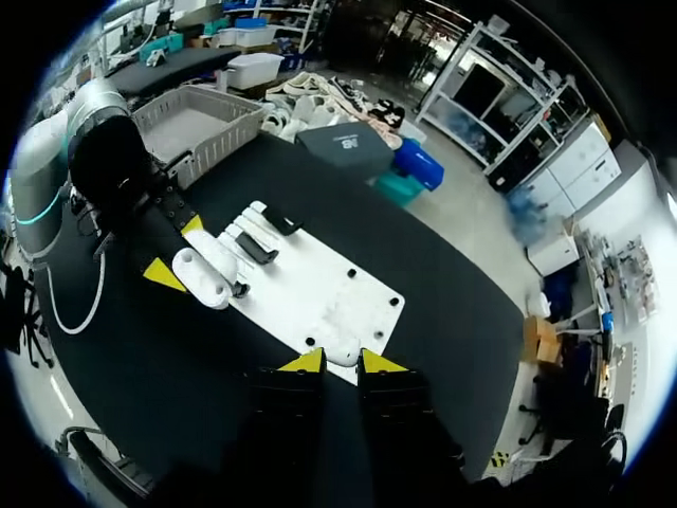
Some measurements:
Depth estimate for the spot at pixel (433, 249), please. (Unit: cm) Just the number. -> 43
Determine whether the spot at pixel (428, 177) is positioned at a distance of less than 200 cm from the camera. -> yes
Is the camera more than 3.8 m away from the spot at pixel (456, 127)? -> no
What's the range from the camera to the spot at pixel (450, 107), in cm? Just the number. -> 213
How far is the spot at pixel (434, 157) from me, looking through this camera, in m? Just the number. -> 2.11
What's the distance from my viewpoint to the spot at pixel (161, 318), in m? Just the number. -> 0.24
